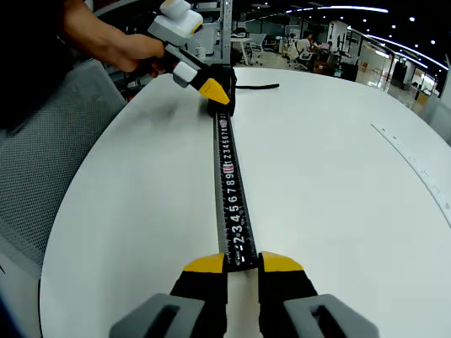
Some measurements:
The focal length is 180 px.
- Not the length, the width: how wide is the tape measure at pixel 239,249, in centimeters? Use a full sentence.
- From the image, the width of the tape measure at pixel 239,249 is estimated at 2.4 centimeters.
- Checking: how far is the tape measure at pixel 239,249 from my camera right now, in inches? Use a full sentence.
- The depth of the tape measure at pixel 239,249 is 4.8 inches.
